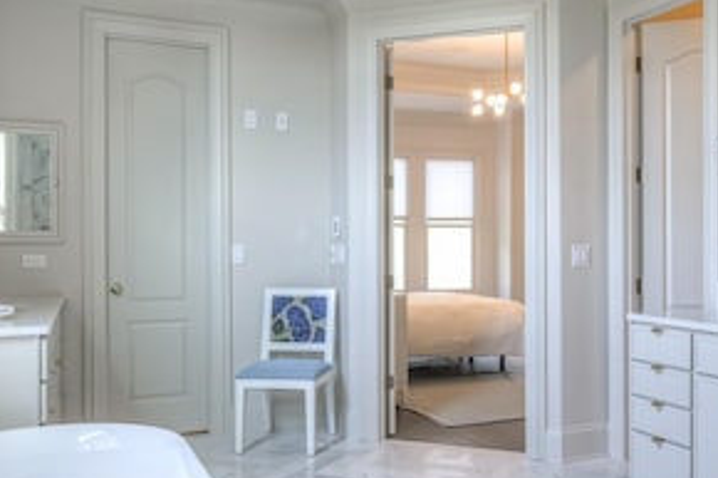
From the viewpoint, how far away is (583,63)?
12.7 ft

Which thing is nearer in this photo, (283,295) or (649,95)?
(649,95)

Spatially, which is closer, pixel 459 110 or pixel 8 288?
pixel 8 288

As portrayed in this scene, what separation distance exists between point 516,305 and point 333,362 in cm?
244

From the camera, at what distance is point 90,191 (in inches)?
168

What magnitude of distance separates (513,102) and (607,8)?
3.98 m

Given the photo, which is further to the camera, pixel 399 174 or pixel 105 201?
pixel 399 174

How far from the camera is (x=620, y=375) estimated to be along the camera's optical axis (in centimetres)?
382

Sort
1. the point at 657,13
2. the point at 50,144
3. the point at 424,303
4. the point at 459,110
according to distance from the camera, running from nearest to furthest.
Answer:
the point at 657,13 < the point at 50,144 < the point at 424,303 < the point at 459,110

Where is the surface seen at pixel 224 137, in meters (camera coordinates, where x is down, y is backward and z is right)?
(-0.59, -4.52, -0.77)

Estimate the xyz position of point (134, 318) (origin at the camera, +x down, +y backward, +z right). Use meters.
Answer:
(0.45, -4.39, -1.24)

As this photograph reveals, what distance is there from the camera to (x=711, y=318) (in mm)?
2863

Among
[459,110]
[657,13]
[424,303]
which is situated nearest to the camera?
[657,13]

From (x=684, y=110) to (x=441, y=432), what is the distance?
7.50 feet

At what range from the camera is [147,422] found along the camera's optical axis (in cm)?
437

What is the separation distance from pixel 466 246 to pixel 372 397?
4313 millimetres

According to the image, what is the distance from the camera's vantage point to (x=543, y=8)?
3.87 meters

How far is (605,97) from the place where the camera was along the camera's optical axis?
3.89 m

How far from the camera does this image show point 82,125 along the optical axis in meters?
4.27

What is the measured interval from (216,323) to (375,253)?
103cm

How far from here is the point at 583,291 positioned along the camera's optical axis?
385 centimetres

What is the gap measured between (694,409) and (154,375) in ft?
9.72

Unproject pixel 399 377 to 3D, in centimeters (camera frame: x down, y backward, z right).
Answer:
(95, -513, 29)
